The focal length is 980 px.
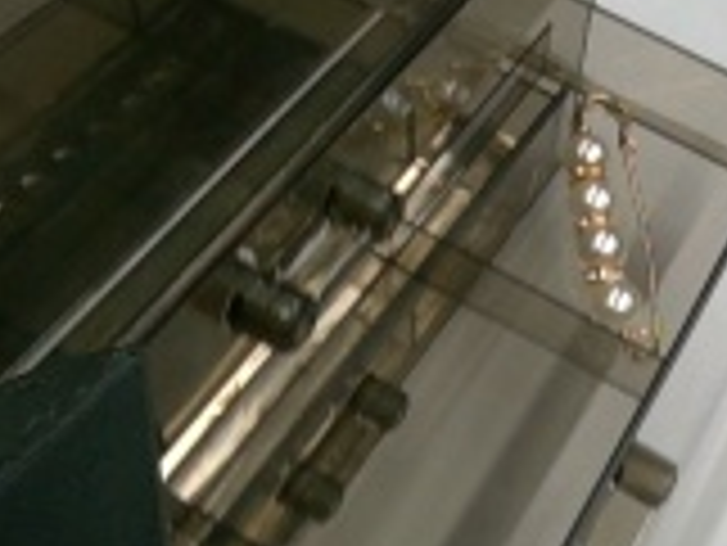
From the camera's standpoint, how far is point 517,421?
24.3 cm

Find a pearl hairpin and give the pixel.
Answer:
(602,218)

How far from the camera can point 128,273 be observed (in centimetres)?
13.9

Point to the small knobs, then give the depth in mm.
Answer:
(611, 530), 172 mm

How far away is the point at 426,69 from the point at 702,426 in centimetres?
12.2

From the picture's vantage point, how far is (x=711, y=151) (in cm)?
23.7

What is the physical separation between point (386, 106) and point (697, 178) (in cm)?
15.2

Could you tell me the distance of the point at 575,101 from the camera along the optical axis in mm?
255

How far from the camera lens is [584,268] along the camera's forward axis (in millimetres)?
265

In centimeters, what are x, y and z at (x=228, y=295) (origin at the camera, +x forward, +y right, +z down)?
(15.3, -1.9, 0.4)

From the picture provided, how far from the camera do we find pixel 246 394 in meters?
0.17

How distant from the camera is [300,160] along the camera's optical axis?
0.15m

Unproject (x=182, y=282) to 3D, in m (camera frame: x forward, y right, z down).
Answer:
(0.141, -0.024, 0.001)

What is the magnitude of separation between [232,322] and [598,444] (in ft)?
0.39

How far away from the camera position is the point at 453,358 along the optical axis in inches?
9.98

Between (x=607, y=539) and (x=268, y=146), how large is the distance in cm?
9.0
